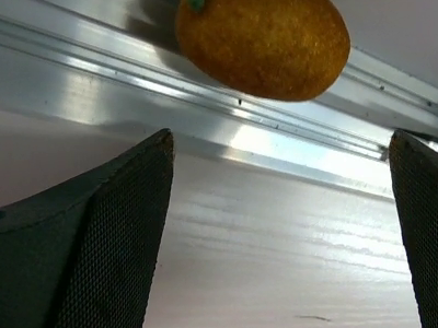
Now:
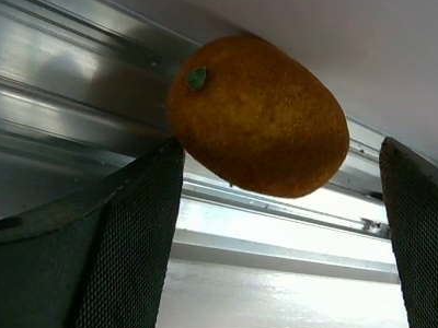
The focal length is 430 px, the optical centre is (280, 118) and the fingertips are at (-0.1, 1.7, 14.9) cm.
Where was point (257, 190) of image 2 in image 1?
[268, 96]
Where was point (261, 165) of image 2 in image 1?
[267, 70]
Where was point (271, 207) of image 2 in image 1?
[282, 126]
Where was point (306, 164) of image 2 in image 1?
[310, 64]
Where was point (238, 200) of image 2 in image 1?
[248, 118]
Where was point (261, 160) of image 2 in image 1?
[266, 65]
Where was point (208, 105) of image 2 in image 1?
[211, 23]
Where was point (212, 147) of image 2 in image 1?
[221, 58]
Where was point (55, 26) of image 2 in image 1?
out of view
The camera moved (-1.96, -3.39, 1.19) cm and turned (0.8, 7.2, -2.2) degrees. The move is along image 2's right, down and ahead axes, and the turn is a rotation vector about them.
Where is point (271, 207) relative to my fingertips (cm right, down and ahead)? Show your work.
Same point in image 1: (282, 126)
Lens distortion: small
With the camera's turn undone = (282, 126) rotated by (-0.8, -7.2, 2.2) degrees = (227, 131)
Parallax in y = 131 - 207 = -76 px
Pixels from centre = 131 - 118 = 13 px
Depth = (focal length * move down - pixels from centre * move ahead) / parallax = (430 * (-3.39) - 13 * 1.19) / (-76) = (-1457.7 - 15.47) / (-76) = -1473.17 / (-76) = 19.4 cm
Right of the camera = (x - centre x) * depth / focal length = (271 - 280) * 19.4 / 430 = -0.4 cm
Down from the camera = (y - centre y) * depth / focal length = (207 - 118) * 19.4 / 430 = 4.0 cm
From the fingertips = (right, down, depth) - fingertips = (-0.4, 4.0, 19.4) - (-0.1, 1.7, 14.9) = (-0.3, 2.3, 4.5) cm
Would closing now pinch that exact spot? no
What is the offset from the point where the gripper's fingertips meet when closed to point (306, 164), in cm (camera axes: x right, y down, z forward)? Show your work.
Same point in image 1: (310, 64)
Lens distortion: small
With the camera's turn undone = (310, 64) rotated by (-0.8, -7.2, 2.2) degrees = (258, 70)
Parallax in y = 70 - 164 = -94 px
Pixels from centre = 70 - 118 = -48 px
Depth = (focal length * move down - pixels from centre * move ahead) / parallax = (430 * (-3.39) - (-48) * 1.19) / (-94) = (-1457.7 - (-57.12)) / (-94) = -1400.58 / (-94) = 14.9 cm
Right of the camera = (x - centre x) * depth / focal length = (306 - 280) * 14.9 / 430 = 0.9 cm
Down from the camera = (y - centre y) * depth / focal length = (164 - 118) * 14.9 / 430 = 1.6 cm
From the fingertips = (right, down, depth) - fingertips = (0.9, 1.6, 14.9) - (-0.1, 1.7, 14.9) = (1.0, -0.1, 0.0) cm
Would closing now pinch that exact spot? yes
